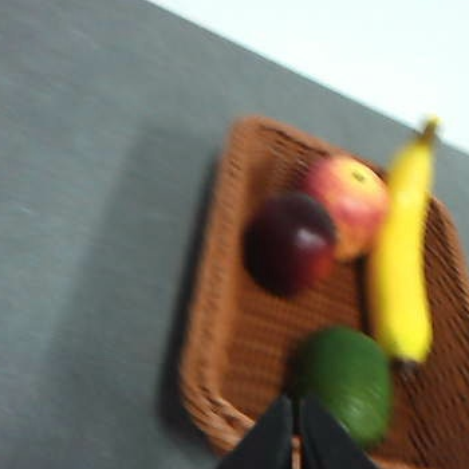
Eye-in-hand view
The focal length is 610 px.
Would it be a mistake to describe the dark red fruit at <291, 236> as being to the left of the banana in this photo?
no
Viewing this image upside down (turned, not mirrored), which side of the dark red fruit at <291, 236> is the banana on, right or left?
left
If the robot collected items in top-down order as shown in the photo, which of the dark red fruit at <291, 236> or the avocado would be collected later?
the avocado
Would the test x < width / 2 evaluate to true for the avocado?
no
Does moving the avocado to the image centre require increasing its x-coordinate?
no
